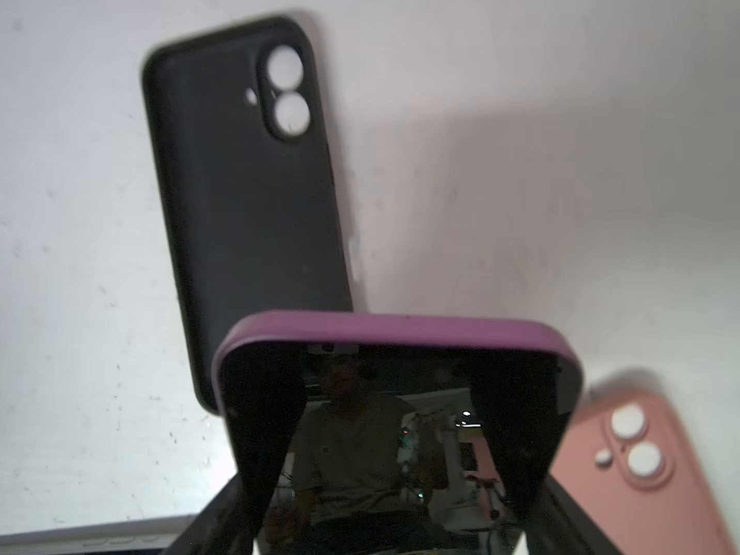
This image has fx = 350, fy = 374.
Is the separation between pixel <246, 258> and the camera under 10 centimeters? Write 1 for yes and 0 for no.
0
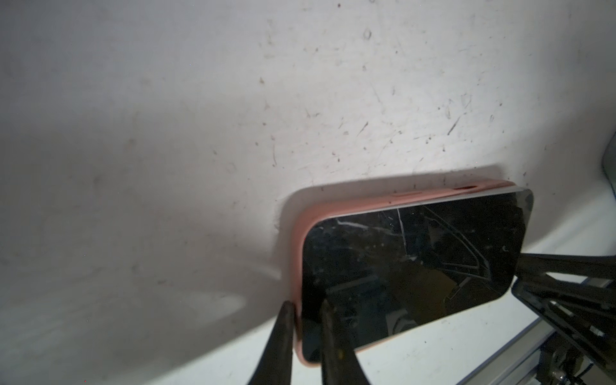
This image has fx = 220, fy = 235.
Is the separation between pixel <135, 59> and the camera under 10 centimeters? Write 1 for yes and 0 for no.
1
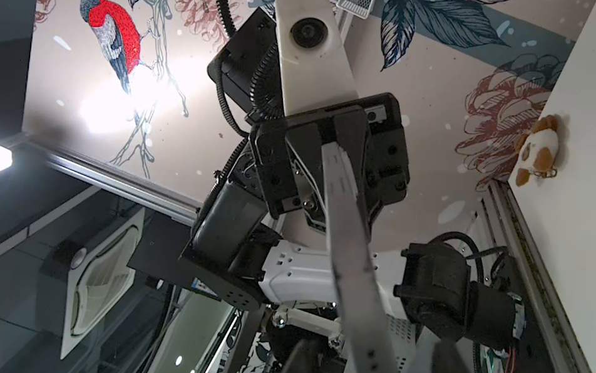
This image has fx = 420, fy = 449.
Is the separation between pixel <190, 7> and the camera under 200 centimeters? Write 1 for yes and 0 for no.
1
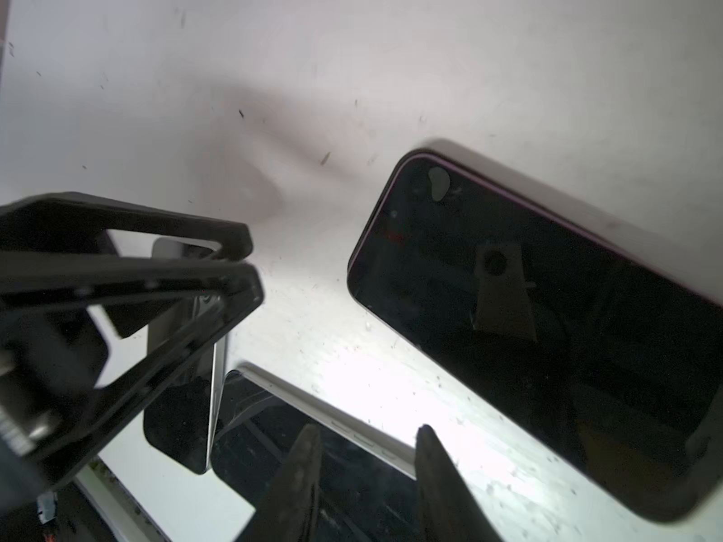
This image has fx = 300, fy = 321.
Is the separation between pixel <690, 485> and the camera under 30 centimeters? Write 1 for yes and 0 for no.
1
